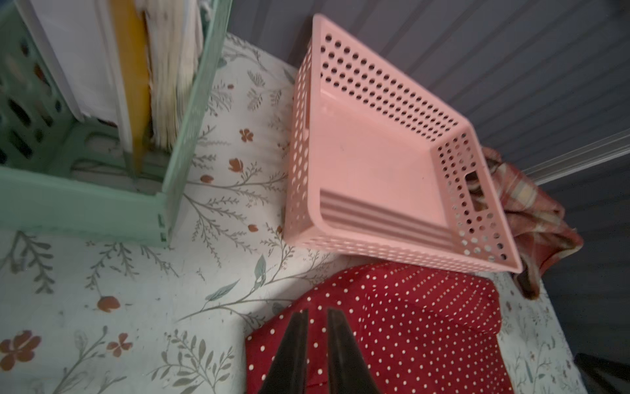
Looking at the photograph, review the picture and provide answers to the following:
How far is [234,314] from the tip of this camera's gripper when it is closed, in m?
0.116

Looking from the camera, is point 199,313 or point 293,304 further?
point 293,304

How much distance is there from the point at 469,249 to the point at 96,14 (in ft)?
1.496

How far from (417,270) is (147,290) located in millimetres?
275

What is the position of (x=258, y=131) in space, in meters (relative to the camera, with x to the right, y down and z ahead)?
(-0.066, -0.071, 0.258)

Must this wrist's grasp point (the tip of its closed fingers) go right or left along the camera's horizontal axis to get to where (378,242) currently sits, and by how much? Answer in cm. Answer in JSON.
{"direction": "right", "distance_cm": 5.7}

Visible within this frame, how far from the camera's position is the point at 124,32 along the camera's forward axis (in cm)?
10.2

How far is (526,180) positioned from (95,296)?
669 millimetres

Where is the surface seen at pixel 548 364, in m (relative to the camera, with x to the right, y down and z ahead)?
(0.424, 0.285, 0.398)

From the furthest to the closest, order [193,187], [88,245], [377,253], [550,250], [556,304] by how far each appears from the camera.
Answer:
[556,304] → [550,250] → [377,253] → [193,187] → [88,245]

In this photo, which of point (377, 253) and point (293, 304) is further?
point (377, 253)

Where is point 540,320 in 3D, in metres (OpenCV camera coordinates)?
(0.458, 0.235, 0.445)

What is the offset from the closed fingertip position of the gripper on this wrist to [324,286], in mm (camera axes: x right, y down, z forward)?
(10, 28, 111)

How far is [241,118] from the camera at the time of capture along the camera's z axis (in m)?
0.253

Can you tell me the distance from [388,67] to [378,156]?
0.119m

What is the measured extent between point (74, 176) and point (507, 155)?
763mm

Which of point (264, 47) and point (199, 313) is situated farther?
point (264, 47)

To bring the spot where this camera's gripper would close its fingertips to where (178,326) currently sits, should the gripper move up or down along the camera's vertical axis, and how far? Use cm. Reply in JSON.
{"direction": "down", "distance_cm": 3.8}

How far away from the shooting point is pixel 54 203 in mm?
104

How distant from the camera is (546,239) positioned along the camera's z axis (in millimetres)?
473

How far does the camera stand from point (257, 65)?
29.6cm

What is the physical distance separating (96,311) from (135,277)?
0.025 m

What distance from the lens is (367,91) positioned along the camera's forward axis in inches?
13.39

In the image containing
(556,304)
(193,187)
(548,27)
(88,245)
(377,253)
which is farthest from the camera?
(556,304)

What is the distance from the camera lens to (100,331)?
0.462ft

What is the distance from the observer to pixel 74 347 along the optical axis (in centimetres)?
13.3

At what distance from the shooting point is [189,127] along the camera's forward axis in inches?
5.52
